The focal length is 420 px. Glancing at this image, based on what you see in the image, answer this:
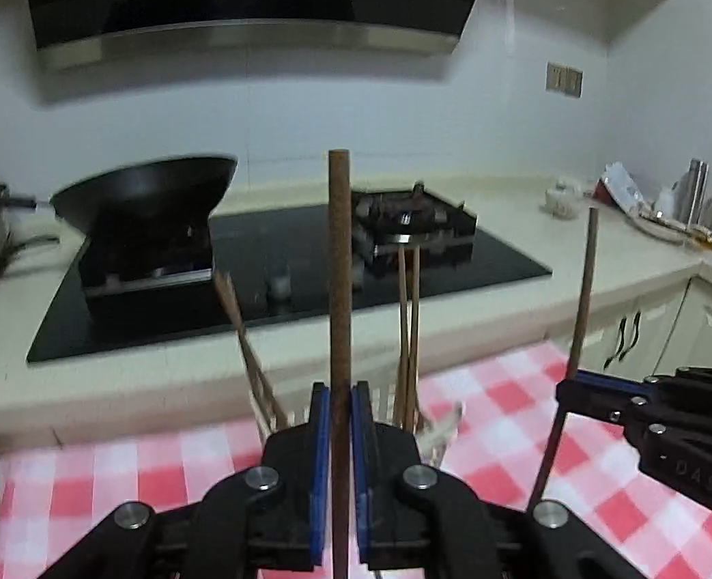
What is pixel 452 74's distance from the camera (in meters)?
0.993

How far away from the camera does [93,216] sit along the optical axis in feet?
1.561

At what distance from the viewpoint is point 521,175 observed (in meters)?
1.227

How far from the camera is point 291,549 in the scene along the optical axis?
64 millimetres

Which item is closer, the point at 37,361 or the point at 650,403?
the point at 650,403

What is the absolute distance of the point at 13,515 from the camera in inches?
11.87

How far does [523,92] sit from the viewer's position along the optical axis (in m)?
1.091

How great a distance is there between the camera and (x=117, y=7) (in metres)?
0.538

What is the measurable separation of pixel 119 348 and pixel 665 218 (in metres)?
1.251

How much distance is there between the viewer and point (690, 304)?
0.864m

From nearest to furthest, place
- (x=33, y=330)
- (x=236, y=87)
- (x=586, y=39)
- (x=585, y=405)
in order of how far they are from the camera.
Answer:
(x=585, y=405)
(x=33, y=330)
(x=236, y=87)
(x=586, y=39)

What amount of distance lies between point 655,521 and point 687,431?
35.1 centimetres

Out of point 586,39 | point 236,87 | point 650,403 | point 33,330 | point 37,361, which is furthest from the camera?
point 586,39

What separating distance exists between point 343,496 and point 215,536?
0.228ft

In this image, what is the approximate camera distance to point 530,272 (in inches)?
25.96

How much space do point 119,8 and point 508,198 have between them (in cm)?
104.6

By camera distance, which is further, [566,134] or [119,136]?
[566,134]

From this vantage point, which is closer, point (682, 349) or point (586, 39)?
point (682, 349)

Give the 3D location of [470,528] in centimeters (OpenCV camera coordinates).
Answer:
(2.0, 4.2, 6.4)

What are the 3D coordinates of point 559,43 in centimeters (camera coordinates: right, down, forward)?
(64.7, -77.3, 105.1)

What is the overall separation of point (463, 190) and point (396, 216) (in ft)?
1.664

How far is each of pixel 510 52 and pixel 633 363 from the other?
90.9cm

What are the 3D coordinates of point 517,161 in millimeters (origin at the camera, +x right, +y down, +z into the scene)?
(499, -394, 1195)
